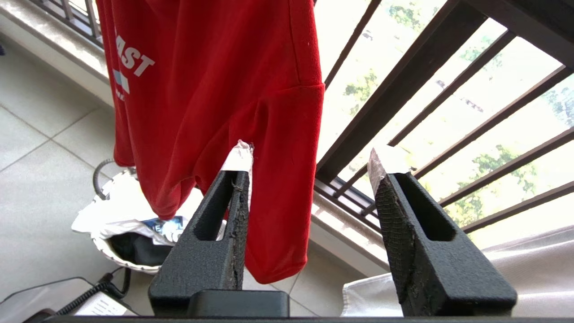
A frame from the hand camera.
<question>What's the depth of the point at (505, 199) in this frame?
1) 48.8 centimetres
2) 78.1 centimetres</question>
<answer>2</answer>
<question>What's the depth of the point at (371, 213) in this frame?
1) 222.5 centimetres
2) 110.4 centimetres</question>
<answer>2</answer>
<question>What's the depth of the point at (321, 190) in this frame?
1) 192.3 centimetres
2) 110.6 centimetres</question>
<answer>2</answer>
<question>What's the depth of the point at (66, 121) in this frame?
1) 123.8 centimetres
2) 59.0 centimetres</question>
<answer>1</answer>
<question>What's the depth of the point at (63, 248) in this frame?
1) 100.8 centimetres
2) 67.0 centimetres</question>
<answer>1</answer>
